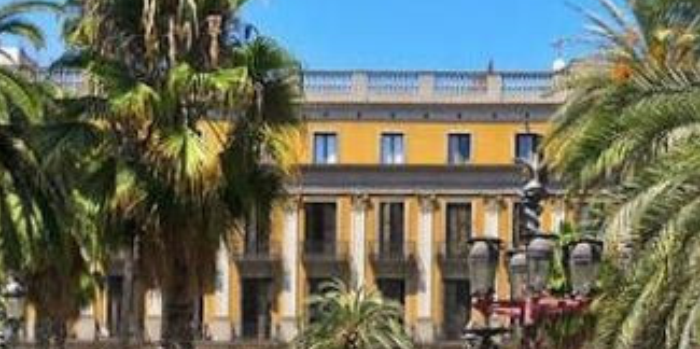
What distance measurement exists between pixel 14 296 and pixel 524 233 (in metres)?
8.91

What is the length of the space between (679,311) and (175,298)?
745cm

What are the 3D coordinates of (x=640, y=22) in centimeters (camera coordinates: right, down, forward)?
(681, -356, 4837)

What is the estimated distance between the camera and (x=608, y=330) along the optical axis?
89.7 feet

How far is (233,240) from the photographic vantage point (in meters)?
28.9

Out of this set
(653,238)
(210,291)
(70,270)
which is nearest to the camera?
(653,238)

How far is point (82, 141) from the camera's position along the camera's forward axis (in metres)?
28.5

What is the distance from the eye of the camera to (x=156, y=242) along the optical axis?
2831 cm

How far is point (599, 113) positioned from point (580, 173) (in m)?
2.45

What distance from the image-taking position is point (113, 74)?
28.0 meters

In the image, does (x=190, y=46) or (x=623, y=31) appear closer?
(x=190, y=46)

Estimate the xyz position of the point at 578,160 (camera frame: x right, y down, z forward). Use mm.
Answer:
(2812, -172, 25512)

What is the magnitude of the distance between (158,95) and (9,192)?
348cm

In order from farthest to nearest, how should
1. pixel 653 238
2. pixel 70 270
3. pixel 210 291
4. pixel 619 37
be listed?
pixel 619 37
pixel 70 270
pixel 210 291
pixel 653 238

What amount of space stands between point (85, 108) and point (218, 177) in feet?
7.08

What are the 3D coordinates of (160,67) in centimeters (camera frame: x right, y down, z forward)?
(-261, -147, 2878)

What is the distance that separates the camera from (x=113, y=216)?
28209 millimetres

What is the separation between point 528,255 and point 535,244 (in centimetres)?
16

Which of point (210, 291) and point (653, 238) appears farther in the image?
point (210, 291)

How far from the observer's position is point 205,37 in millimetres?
28884

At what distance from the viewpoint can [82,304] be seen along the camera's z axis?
48.2 metres

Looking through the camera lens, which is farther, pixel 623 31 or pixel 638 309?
pixel 623 31

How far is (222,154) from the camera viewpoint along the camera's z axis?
2848 centimetres
